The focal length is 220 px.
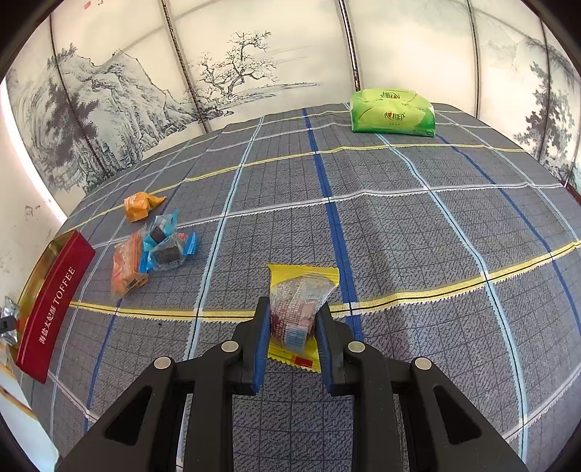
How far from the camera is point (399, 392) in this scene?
61 millimetres

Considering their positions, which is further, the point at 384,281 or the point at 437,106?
the point at 437,106

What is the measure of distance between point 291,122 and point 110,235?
39.4 centimetres

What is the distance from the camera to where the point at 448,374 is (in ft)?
0.272

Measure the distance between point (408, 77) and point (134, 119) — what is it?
0.912 m

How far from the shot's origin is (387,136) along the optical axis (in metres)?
0.282

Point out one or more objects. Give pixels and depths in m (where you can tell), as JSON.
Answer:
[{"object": "orange-red packet", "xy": [127, 265], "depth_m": 0.171}, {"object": "green tissue pack", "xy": [392, 113], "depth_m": 0.262}, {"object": "orange packet", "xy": [140, 205], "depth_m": 0.239}, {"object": "yellow-edged clear packet", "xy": [301, 305]}]

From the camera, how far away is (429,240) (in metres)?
0.146

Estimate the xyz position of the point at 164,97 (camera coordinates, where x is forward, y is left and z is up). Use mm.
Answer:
(518, 414, 481)

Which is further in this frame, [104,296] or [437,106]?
[437,106]

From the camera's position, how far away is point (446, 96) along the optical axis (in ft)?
1.600

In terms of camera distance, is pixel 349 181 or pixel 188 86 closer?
pixel 349 181

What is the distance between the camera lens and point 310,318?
0.102 meters

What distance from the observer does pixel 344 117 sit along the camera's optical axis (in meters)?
0.373

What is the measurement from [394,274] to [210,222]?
176 millimetres

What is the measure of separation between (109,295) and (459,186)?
39.0cm

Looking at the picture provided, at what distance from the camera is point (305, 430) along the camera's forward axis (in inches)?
3.28

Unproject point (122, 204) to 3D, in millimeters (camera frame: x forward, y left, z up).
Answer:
(340, 333, 81)
